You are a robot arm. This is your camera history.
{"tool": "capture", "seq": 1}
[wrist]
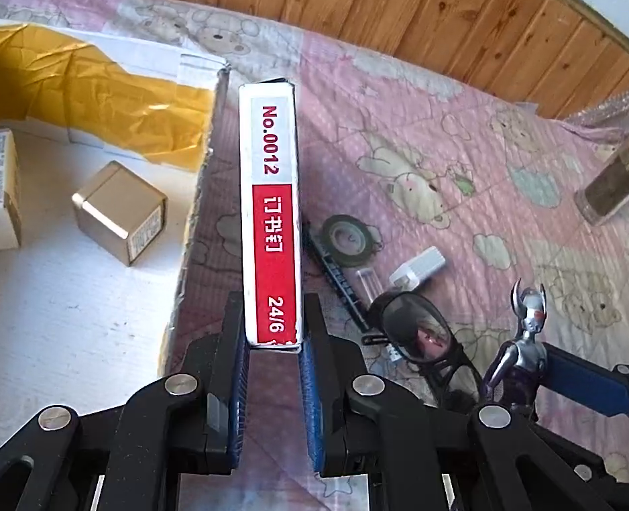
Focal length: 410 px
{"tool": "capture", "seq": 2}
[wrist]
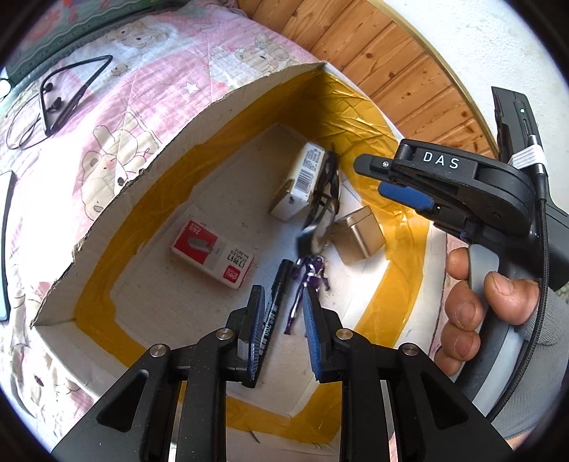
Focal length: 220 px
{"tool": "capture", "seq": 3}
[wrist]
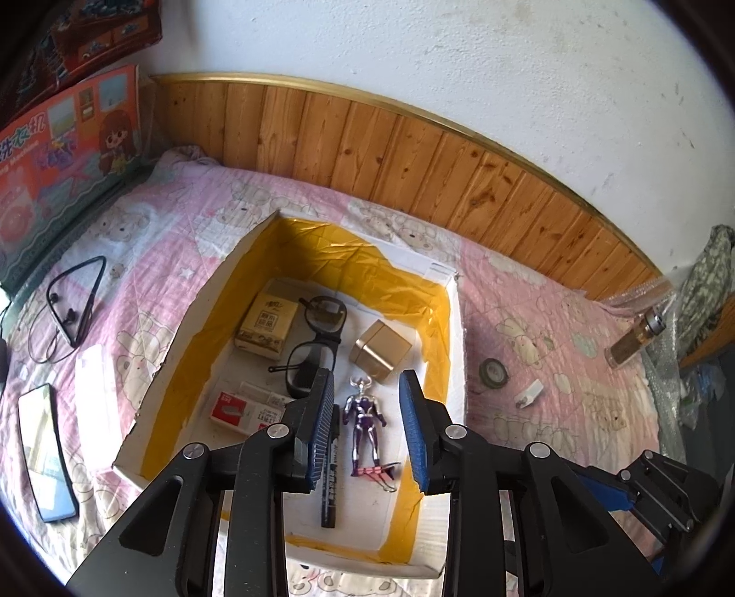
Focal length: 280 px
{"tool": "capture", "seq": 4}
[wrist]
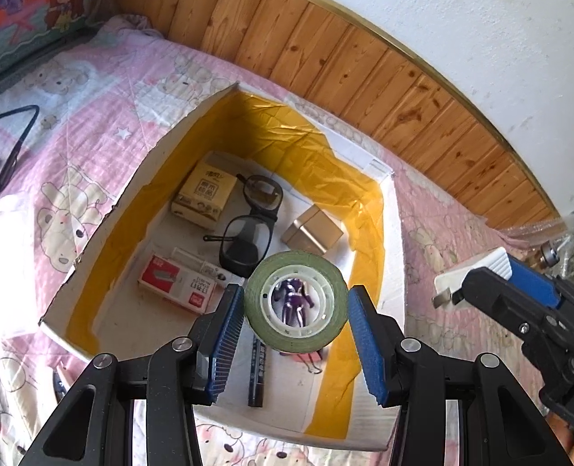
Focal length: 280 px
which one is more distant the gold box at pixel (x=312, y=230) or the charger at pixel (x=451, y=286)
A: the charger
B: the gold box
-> B
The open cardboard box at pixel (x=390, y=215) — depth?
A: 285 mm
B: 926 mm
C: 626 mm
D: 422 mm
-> A
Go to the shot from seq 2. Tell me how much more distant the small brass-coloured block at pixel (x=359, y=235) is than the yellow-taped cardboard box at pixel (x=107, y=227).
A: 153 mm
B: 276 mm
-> A
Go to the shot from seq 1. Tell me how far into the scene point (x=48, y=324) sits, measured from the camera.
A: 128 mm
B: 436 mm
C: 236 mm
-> C
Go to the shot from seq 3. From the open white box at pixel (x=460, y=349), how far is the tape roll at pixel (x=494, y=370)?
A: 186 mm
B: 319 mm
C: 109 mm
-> A
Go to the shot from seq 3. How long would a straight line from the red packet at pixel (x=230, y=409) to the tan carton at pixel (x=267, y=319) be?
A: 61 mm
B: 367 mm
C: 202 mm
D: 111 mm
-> D
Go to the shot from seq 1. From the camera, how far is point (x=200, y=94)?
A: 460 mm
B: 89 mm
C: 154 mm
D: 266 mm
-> D
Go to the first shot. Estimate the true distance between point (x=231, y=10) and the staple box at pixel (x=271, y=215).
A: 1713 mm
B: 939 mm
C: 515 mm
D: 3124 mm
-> C
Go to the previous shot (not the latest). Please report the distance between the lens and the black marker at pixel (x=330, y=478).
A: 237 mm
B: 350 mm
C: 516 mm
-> A
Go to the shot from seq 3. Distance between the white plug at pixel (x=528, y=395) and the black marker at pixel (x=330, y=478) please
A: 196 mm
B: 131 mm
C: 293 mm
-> C
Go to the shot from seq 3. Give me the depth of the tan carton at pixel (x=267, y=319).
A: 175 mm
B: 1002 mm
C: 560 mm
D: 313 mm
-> D
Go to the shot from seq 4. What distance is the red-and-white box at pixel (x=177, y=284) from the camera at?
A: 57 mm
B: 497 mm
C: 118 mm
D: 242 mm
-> D
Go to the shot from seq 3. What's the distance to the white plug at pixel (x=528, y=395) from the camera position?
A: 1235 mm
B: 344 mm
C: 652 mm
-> B
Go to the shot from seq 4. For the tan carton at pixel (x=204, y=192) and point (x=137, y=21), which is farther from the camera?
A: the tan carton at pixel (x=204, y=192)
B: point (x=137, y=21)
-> B
